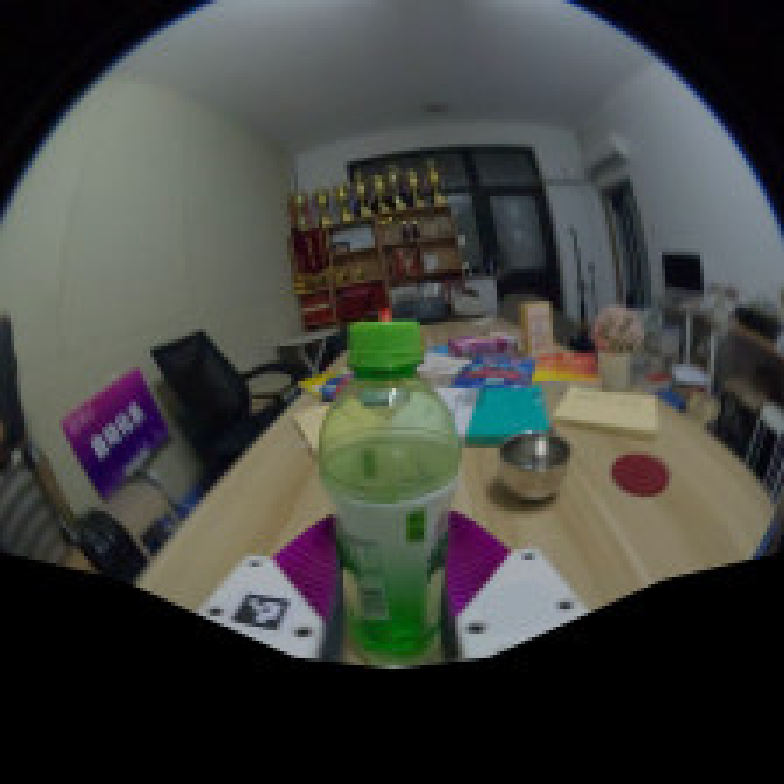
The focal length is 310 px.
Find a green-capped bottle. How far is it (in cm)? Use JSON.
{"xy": [386, 446], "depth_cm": 9.0}
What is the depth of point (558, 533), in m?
0.240
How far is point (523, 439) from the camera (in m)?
0.323
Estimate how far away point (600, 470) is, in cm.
30.5
